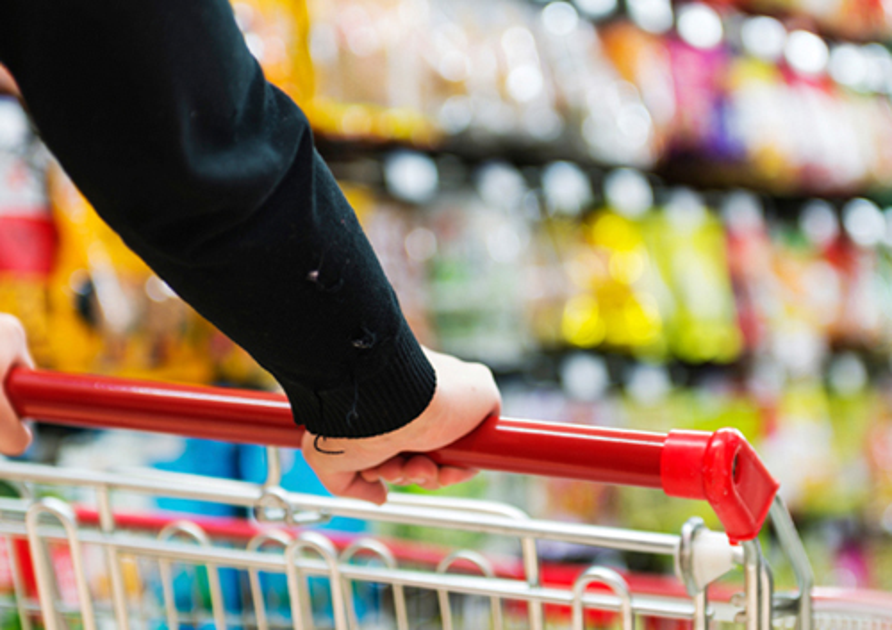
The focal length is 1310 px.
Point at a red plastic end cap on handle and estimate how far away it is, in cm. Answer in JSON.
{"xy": [719, 477], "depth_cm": 74.5}
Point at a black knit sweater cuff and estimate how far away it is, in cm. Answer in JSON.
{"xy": [371, 397], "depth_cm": 77.5}
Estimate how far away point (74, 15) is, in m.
0.672
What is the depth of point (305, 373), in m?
0.765
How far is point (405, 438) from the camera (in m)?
0.801
